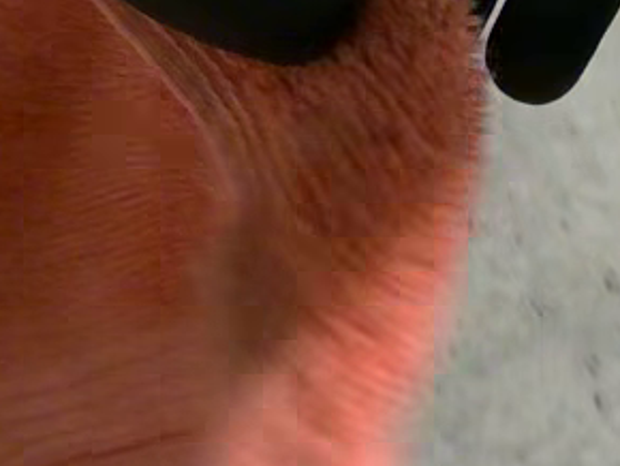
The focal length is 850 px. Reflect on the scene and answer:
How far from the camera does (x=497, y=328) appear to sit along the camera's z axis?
574 millimetres

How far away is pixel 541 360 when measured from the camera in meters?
0.575

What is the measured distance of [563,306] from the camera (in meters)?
0.580

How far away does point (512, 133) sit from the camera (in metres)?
0.591

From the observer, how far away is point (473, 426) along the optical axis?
566mm

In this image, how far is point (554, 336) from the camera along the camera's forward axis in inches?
22.74

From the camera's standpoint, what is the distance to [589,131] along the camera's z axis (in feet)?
1.954

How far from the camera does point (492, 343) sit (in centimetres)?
57.3

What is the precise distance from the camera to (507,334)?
0.575 meters
